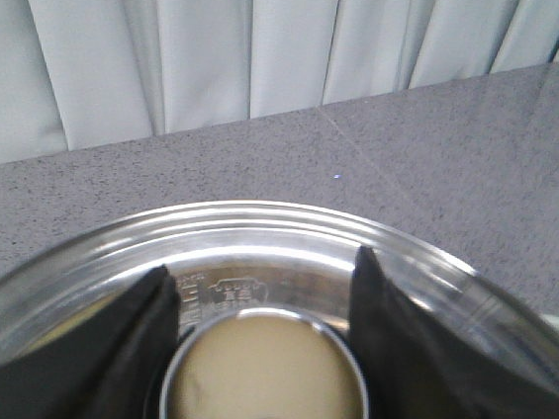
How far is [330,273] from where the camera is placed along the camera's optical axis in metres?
0.205

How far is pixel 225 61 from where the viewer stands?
48.9 cm

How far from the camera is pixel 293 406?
0.092 m

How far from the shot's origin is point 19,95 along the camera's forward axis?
0.415m

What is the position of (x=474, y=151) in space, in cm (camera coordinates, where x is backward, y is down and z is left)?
(-51.7, -6.2, -20.7)

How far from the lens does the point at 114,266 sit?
0.645 ft

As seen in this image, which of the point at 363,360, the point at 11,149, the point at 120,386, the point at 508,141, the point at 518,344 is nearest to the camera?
the point at 120,386

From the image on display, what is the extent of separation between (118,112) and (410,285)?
35.8 cm

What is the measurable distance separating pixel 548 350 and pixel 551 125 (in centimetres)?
47.8

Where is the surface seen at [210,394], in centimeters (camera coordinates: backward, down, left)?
(-9.3, 3.5, 1.3)

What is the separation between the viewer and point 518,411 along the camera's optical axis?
0.067 metres

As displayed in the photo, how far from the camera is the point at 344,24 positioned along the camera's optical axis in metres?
0.510

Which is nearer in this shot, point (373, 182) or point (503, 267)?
point (503, 267)

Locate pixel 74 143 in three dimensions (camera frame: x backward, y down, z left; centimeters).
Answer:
(-46.5, -6.3, 19.7)

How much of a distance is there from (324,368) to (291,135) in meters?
0.433

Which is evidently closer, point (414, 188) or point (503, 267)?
point (503, 267)

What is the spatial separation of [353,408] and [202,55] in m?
0.430

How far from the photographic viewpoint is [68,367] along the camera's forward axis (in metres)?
0.074

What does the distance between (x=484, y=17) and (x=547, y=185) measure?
0.238 m

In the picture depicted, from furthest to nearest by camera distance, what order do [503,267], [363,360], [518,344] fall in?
[503,267], [518,344], [363,360]

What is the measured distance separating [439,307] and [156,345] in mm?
128

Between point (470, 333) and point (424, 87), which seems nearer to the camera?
point (470, 333)

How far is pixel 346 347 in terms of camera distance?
103 mm
